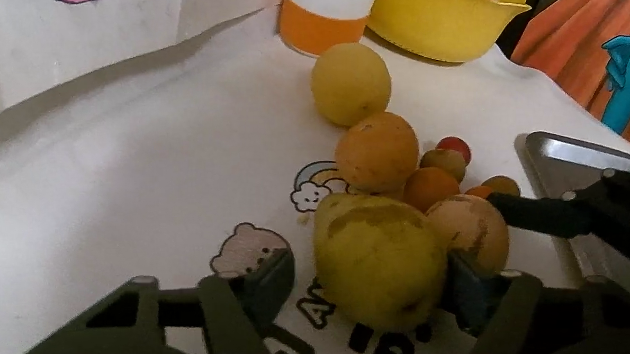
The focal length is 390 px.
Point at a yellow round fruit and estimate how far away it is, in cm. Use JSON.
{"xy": [376, 156], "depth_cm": 20.6}
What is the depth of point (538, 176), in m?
0.290
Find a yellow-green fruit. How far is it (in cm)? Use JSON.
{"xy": [381, 261], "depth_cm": 13.3}
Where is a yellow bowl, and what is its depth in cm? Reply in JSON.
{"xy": [420, 10], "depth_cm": 34.7}
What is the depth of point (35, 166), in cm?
14.7
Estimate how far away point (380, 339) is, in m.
0.156
